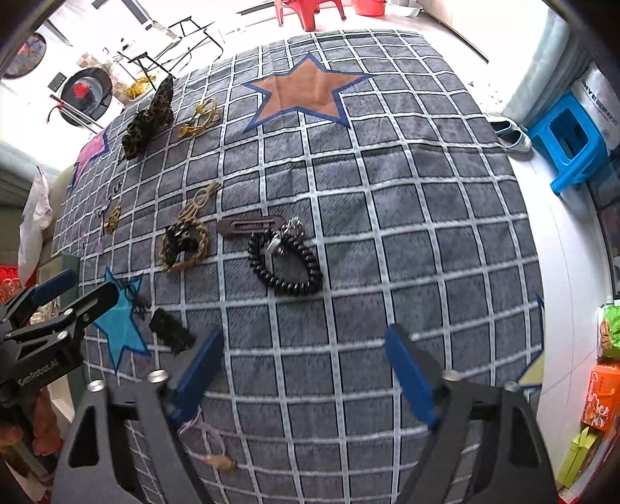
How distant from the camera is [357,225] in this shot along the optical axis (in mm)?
177

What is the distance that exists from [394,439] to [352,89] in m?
0.333

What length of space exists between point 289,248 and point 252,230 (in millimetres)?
38

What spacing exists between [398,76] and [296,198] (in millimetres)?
201

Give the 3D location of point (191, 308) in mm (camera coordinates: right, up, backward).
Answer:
(-100, -39, -193)

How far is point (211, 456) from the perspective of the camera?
0.158 m

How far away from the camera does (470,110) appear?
17.2cm

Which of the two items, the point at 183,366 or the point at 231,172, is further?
the point at 231,172

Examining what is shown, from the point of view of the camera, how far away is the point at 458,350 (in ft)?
0.474

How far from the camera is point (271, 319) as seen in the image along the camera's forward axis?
0.177m

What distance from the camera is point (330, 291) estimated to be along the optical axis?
17.1 centimetres

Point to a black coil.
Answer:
(284,266)

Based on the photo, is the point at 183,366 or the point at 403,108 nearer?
the point at 183,366

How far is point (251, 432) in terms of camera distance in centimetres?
16.3

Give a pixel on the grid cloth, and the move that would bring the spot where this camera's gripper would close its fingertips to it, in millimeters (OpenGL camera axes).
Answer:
(387, 232), offset (62, 61, -41)

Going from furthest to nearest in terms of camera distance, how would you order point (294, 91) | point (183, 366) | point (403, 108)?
point (294, 91) → point (403, 108) → point (183, 366)

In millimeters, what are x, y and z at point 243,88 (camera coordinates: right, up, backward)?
(-76, 225, -236)

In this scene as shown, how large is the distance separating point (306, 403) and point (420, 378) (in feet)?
0.403

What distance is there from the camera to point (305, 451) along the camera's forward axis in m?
0.152
